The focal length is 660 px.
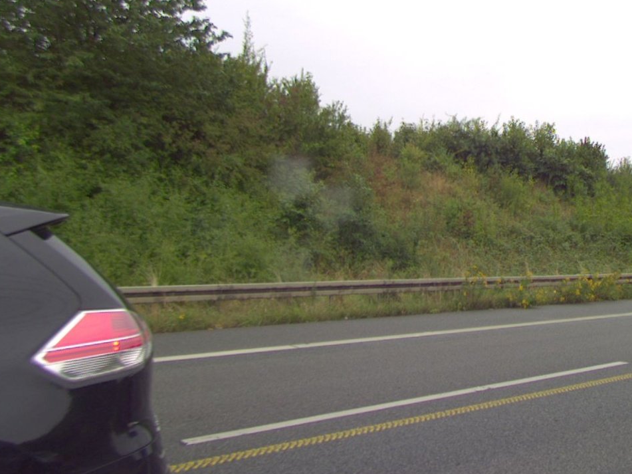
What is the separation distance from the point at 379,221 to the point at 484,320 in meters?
8.35

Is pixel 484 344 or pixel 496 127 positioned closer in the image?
pixel 484 344

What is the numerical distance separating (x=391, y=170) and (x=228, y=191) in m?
8.59

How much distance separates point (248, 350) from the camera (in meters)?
9.71

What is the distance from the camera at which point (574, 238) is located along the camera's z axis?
25959 millimetres

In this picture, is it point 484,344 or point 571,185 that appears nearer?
point 484,344

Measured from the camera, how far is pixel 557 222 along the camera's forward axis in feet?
87.9

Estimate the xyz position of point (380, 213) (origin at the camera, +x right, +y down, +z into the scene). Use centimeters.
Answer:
(205, -71, 2084)

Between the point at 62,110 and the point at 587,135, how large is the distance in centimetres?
2799

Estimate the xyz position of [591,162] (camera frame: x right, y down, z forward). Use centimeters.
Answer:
(1501, -396, 3421)

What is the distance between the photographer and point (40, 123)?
18592 millimetres

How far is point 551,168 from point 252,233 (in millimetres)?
20902

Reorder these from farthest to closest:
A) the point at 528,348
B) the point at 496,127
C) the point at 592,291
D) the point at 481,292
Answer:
1. the point at 496,127
2. the point at 592,291
3. the point at 481,292
4. the point at 528,348

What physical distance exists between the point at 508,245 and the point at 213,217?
1085cm

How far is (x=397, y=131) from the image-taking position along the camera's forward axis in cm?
2928

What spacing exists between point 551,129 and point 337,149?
13883 millimetres

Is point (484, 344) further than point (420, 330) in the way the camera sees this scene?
No

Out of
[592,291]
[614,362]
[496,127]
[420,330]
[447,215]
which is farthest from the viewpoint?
[496,127]

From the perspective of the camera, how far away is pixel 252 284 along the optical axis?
13.6 meters

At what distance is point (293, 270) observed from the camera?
55.8ft

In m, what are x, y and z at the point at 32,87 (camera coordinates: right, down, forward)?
(-7.76, -4.01, 20.16)

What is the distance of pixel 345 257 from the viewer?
63.9ft

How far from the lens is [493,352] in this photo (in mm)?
9083
